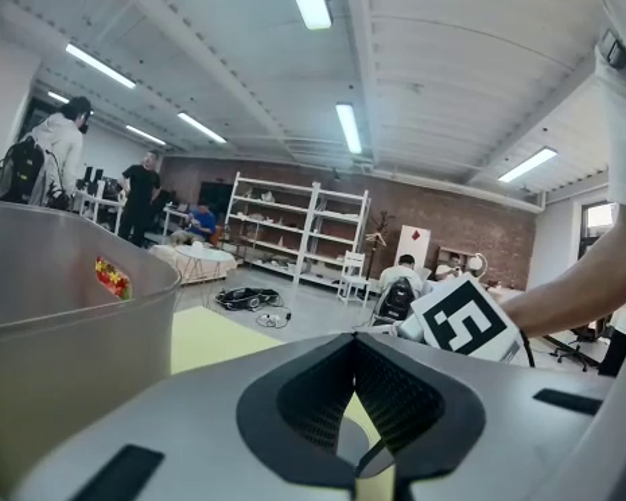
Please tell me the depth of the spot at (358, 108) as seen from the camera.
A) 2.58 meters B) 1.24 meters
A) 2.58 meters
When you look at this picture and think about how far things are from the camera, which would you say is nearer, the spot at (242, 123) or the spot at (318, 311)?
A) the spot at (242, 123) B) the spot at (318, 311)
B) the spot at (318, 311)
Is the spot at (333, 103) farther from the camera than the spot at (524, 257)?
A) Yes B) No
B) No
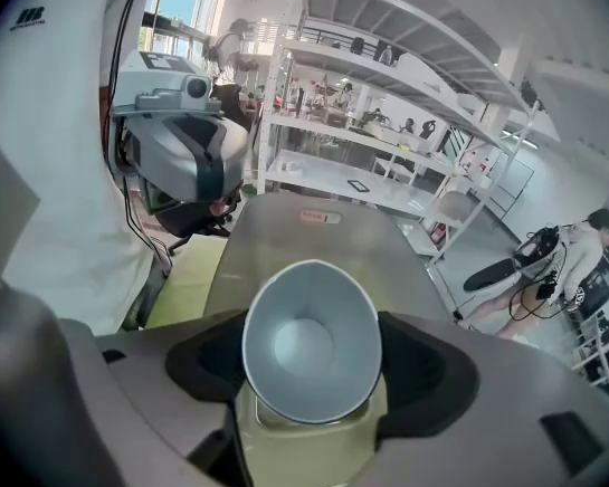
Please tell me the depth of the spot at (393, 196) as seen from the camera.
A) 0.71 meters B) 1.35 meters C) 0.37 meters
B) 1.35 meters
When you look at this picture and think about how far things are from the camera, which would you say is nearer, the spot at (462, 259) or the spot at (174, 313)?
A) the spot at (462, 259) B) the spot at (174, 313)
B) the spot at (174, 313)
Is the spot at (430, 107) farther from the camera than the spot at (197, 103)?
A) No B) Yes
B) Yes
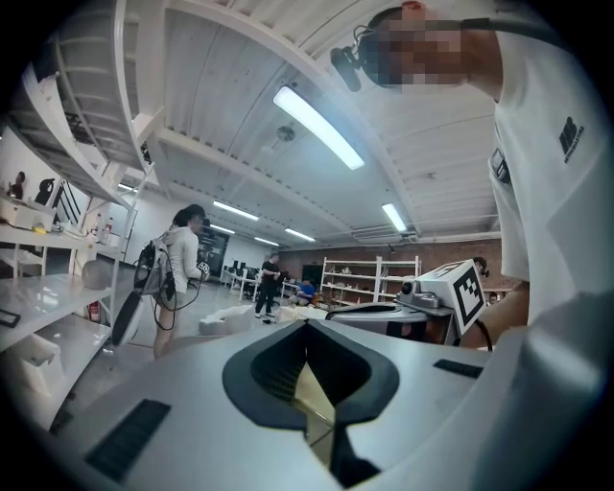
Please tell me the depth of the spot at (388, 134) as seen from the camera.
A) 0.77 meters B) 2.69 meters C) 1.44 meters
C) 1.44 meters
When you look at this picture and think about how far things are from the camera, which would you say is nearer, the spot at (354, 271) or the spot at (399, 302)?
A) the spot at (399, 302) B) the spot at (354, 271)
A) the spot at (399, 302)
Is the spot at (238, 325) farther from the camera than the spot at (242, 245)?
A) Yes B) No
B) No
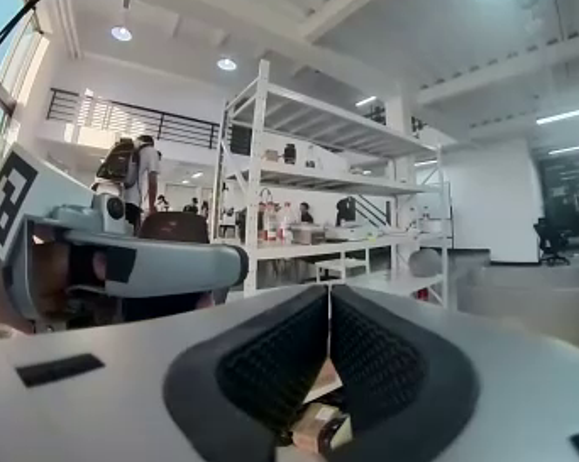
Please tell me the depth of the spot at (434, 29) as seen from the camera.
A) 1.70 meters B) 3.72 meters
A) 1.70 meters
When you look at this picture and think about how far things are from the camera, which would you say is nearer, the spot at (254, 24) or the spot at (529, 93)?
A) the spot at (254, 24) B) the spot at (529, 93)
A) the spot at (254, 24)
Is the spot at (408, 249) farther from the camera than the spot at (525, 126)?
A) No B) Yes
A) No
